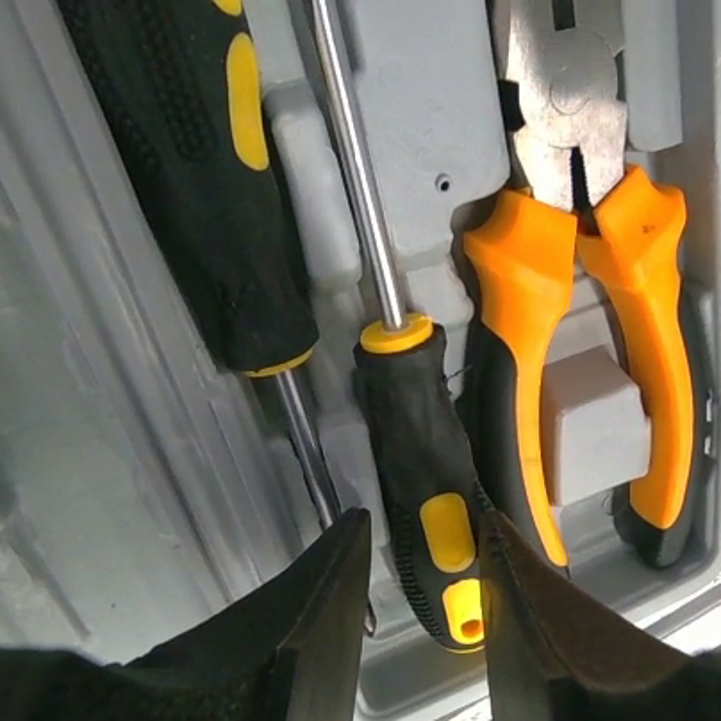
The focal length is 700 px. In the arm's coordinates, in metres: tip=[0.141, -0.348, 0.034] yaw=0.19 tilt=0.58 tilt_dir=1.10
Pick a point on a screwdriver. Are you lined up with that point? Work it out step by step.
Screwdriver: pixel (436, 500)
Going straight down, the gripper lands at: (419, 524)
Gap right in the picture ≈ 0.003 m
Gap up in the picture ≈ 0.006 m
Picture right, in the arm's axes = (cos(yaw), sin(yaw)) = (cos(0.19), sin(0.19)) = (0.982, 0.189)
Picture up, in the arm's axes = (-sin(yaw), cos(yaw)) = (-0.189, 0.982)
Move = gap right × picture right + gap up × picture up = 0.003 × (0.982, 0.189) + 0.006 × (-0.189, 0.982) = (0.002, 0.006) m
Goal = tip + move = (0.141, -0.348) + (0.002, 0.006) = (0.143, -0.342) m
Length of the move = √(0.002² + 0.006²) = 0.006 m
Lined up (within 0.02 m)? 0.006 < 0.02, so yes
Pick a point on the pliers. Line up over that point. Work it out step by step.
Pliers: pixel (586, 206)
Going straight down, the gripper lands at: (419, 524)
Gap right in the picture ≈ 0.036 m
Gap up in the picture ≈ 0.063 m
Picture right, in the arm's axes = (cos(yaw), sin(yaw)) = (cos(0.19), sin(0.19)) = (0.982, 0.189)
Picture up, in the arm's axes = (-sin(yaw), cos(yaw)) = (-0.189, 0.982)
Move = gap right × picture right + gap up × picture up = 0.036 × (0.982, 0.189) + 0.063 × (-0.189, 0.982) = (0.023, 0.069) m
Goal = tip + move = (0.141, -0.348) + (0.023, 0.069) = (0.164, -0.279) m
Length of the move = √(0.023² + 0.069²) = 0.073 m
Lined up already (within 0.02 m)? 0.073 ≥ 0.02, so no
